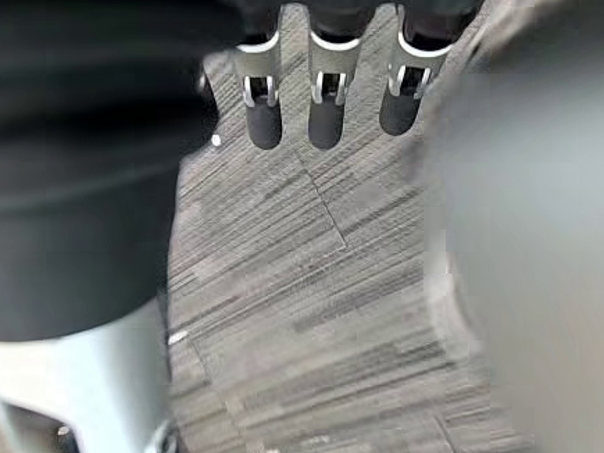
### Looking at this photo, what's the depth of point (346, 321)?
About 76.6 cm.

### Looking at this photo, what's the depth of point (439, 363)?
About 68.6 cm.

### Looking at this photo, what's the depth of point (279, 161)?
About 80.1 cm.

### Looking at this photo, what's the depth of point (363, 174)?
About 71.7 cm.

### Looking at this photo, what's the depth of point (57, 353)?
About 7.3 cm.

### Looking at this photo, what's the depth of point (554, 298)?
About 11.4 cm.

